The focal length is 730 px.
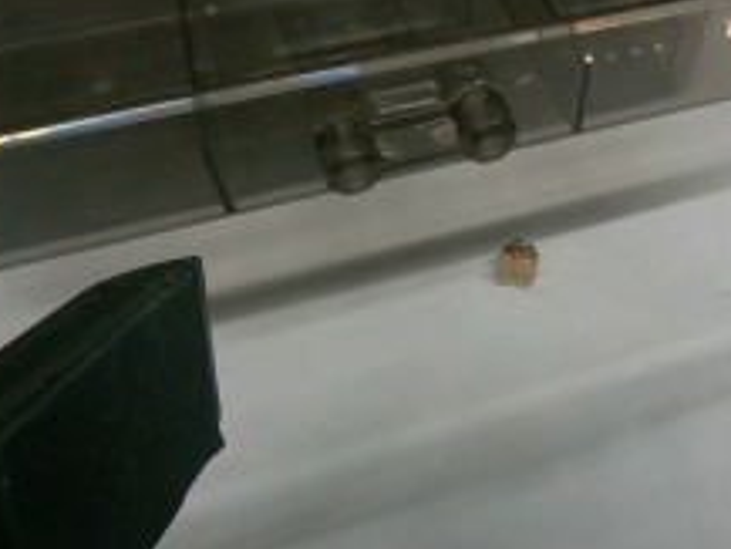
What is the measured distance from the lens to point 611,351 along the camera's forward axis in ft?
0.636

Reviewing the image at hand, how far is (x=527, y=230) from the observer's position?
223 millimetres

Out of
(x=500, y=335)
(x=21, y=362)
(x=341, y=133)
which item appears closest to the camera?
(x=21, y=362)

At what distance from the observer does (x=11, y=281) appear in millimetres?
240

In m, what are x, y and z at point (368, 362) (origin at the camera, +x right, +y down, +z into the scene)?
(0.002, 0.024, 0.204)

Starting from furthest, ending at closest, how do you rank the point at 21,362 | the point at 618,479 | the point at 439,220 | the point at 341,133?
the point at 439,220 > the point at 618,479 > the point at 341,133 > the point at 21,362

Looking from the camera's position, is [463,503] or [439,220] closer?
[463,503]

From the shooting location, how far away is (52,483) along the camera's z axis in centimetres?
6.8

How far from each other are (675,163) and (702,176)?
0.010m

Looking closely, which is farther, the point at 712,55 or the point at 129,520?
the point at 712,55

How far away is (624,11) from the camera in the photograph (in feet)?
0.412

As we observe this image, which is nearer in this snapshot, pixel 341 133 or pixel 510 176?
pixel 341 133

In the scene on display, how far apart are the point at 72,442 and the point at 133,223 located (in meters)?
0.079

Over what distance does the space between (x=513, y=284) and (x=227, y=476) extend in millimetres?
92

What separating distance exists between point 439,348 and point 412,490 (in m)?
0.040

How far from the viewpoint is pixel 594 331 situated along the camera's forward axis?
19.9 centimetres

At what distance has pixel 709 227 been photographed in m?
0.214

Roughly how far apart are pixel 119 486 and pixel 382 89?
79 millimetres

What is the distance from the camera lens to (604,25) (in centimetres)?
12.6

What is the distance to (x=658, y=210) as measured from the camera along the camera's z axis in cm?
22.1

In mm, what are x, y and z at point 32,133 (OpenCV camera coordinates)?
(-51, -22, 124)

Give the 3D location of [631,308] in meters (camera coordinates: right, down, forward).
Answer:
(0.076, 0.010, 0.201)
